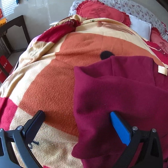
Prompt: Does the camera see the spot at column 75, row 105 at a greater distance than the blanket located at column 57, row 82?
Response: No.

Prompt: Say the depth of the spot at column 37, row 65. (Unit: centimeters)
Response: 15.8 centimeters.

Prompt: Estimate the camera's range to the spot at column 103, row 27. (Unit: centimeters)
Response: 22.0 centimeters.

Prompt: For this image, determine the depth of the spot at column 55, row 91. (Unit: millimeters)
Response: 122 millimeters.

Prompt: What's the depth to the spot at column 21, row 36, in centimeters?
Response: 100.7 centimeters.

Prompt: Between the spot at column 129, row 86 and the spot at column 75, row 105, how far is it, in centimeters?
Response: 9.3 centimeters.

